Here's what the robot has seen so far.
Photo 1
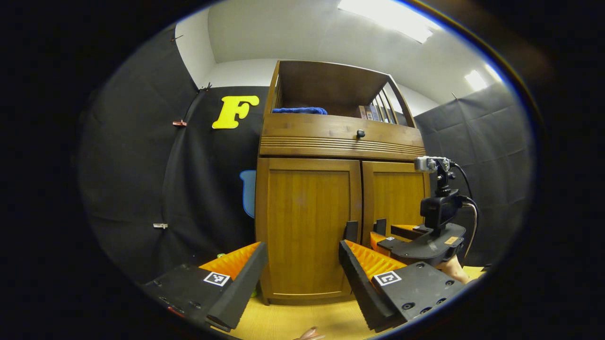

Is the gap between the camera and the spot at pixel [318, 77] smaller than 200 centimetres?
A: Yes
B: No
A
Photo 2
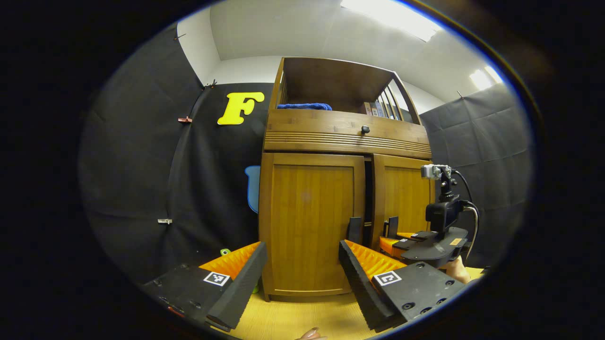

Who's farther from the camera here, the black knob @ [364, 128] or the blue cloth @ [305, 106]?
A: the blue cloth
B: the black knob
A
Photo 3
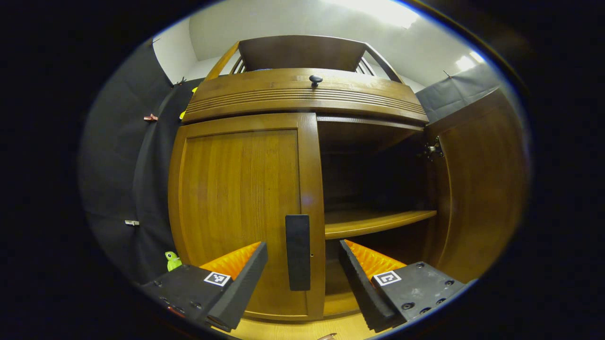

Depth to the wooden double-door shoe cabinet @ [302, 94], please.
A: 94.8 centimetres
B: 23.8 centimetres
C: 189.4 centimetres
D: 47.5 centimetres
B
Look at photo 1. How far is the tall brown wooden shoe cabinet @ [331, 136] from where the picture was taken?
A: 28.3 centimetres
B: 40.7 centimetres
B
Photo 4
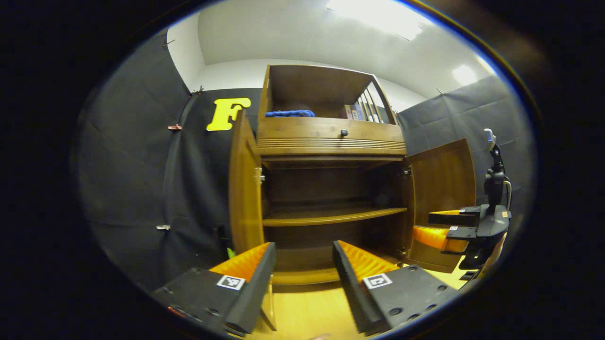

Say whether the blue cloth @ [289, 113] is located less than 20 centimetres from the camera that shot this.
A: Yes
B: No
B
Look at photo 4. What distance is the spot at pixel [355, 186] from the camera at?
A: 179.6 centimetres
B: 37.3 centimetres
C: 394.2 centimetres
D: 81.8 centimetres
D
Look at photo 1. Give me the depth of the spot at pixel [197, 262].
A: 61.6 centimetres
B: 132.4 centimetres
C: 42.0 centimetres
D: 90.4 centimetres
A
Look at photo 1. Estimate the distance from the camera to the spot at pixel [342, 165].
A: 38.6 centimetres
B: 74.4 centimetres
A
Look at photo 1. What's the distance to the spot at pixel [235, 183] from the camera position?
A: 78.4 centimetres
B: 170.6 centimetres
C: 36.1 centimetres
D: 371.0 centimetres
A
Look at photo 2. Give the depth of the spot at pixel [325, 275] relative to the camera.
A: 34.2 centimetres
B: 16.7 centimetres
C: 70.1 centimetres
A
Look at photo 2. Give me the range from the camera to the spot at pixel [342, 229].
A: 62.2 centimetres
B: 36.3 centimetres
B
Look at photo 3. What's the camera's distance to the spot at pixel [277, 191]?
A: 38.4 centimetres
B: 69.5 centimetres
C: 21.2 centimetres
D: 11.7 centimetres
C
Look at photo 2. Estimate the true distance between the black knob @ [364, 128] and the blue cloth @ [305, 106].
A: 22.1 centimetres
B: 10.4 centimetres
A
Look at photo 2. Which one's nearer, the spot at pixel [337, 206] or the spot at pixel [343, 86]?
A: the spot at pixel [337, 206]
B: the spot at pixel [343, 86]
A
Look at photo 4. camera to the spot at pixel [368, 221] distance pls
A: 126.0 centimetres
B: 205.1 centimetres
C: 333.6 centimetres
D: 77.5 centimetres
D
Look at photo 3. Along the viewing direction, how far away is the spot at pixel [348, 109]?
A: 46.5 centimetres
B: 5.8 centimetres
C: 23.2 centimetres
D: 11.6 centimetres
C
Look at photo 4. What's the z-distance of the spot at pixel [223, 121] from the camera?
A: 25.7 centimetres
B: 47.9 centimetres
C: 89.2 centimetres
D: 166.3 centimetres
C
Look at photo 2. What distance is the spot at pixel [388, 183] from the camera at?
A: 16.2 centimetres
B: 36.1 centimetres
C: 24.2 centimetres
B
